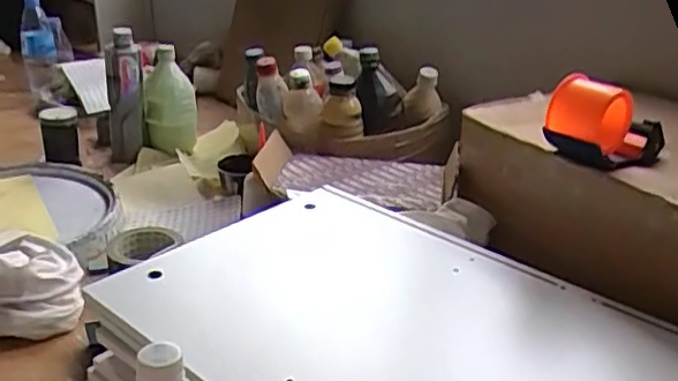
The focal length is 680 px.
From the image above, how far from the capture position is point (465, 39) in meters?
0.948

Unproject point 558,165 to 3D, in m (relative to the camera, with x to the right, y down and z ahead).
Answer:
(0.232, -0.026, 0.715)

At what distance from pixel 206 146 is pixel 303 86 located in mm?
231

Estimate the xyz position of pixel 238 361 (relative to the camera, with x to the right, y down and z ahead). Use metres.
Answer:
(-0.117, 0.199, 0.784)

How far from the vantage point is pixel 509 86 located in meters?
1.015

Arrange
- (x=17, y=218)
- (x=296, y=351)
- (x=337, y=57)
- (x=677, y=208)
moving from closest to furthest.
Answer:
(x=677, y=208)
(x=296, y=351)
(x=17, y=218)
(x=337, y=57)

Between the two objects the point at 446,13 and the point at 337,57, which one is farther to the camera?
the point at 337,57

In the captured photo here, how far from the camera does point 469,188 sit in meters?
0.819

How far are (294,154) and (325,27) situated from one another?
0.342 metres

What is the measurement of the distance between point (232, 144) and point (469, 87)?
1.245ft

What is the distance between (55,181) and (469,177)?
22.61 inches

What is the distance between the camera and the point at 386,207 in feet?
2.648

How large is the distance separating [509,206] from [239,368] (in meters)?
0.370

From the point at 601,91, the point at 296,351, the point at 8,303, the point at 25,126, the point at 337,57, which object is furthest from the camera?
the point at 25,126

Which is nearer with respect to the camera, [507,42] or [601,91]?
[601,91]

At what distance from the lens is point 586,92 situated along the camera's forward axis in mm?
652

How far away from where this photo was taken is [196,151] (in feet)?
3.536

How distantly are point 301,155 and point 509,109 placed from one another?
0.278m

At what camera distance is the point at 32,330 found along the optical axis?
72.2cm

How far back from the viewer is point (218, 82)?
122.8cm

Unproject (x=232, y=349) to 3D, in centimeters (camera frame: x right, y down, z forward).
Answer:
(-12.4, 18.4, 78.4)

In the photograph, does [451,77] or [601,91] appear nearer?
[601,91]

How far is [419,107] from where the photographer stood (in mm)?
1000
